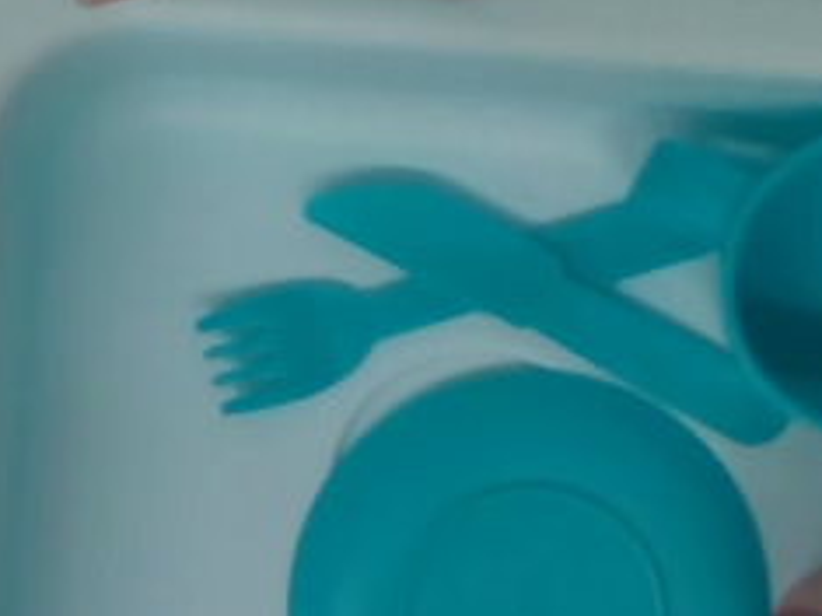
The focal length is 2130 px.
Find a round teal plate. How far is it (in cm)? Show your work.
Position in the image: (533, 575)
Opposite edges: (292, 605), (767, 605)
Apparent size = 767 - 292 = 475 px
Actual size ≈ 9.7 cm
Distance from the camera = focal length * actual size / apparent size = 2130 * 9.7 / 475 = 43.5 cm
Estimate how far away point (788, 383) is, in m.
0.421
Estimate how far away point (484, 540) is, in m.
0.435
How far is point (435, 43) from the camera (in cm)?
37.9
